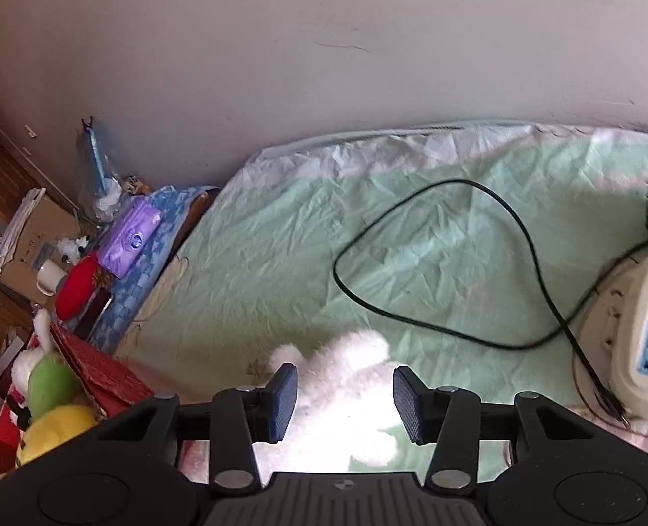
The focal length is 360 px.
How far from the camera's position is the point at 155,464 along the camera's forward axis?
0.06 metres

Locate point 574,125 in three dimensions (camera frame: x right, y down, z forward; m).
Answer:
(0.254, -0.146, 0.297)

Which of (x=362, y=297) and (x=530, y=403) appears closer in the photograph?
(x=530, y=403)

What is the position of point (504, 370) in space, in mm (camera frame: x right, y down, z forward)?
(116, 69, 211)

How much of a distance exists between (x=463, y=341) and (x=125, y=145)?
1.00 meters

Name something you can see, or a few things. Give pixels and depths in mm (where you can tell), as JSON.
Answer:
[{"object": "toy", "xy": [345, 396]}, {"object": "purple pack", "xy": [132, 236], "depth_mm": 656}, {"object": "red box", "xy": [97, 381], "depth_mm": 222}]

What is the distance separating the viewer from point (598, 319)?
19.2cm

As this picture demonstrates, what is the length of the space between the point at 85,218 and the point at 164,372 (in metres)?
0.87

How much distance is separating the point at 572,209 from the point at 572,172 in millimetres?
39

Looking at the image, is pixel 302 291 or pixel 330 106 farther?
pixel 330 106

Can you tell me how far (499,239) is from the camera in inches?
10.64

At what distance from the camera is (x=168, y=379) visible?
1.235 feet

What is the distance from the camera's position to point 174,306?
1.503 feet

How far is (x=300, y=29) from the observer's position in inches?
14.93

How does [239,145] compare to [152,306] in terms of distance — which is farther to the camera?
[239,145]

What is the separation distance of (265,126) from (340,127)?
0.14 metres

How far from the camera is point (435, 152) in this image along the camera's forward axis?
0.36m

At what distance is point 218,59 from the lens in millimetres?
480
